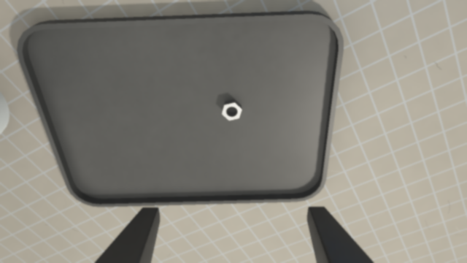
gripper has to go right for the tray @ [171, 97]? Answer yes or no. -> No.
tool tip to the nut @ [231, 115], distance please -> I'd put it at 0.113 m.
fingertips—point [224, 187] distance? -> Looks like 0.144 m.
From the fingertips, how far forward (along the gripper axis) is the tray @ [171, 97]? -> I'd say 0.116 m.
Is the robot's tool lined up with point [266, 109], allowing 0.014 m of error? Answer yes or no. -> No.
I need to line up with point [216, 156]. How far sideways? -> For point [216, 156]: 0.014 m to the left.
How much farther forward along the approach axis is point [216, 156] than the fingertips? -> About 0.118 m along the axis.
